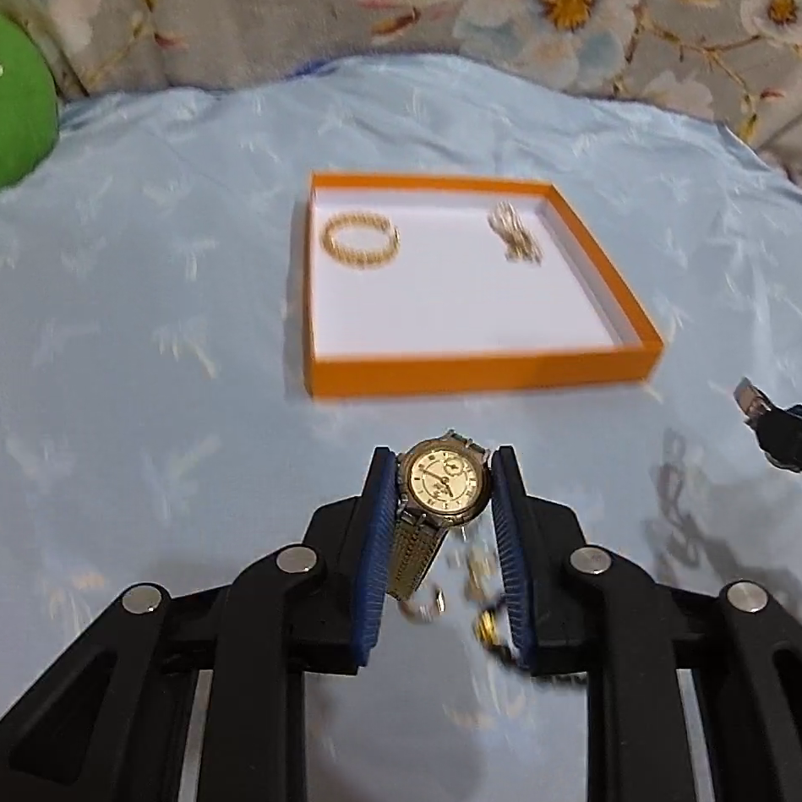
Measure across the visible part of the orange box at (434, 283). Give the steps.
Physical size ≈ 21.6 cm
Endpoints: (304, 285), (624, 282)
Apparent size = sqrt((624 - 304)^2 + (285 - 282)^2) = 320 px
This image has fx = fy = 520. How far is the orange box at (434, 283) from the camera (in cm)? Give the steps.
Depth = focal length * physical size / apparent size = 520 * 21.6 / 320 = 35.1 cm
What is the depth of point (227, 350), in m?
0.278
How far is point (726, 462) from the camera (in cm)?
26.9
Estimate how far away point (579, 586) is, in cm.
6.9
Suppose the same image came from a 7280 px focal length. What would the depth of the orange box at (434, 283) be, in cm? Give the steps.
Depth = focal length * physical size / apparent size = 7280 * 21.6 / 320 = 491.4 cm
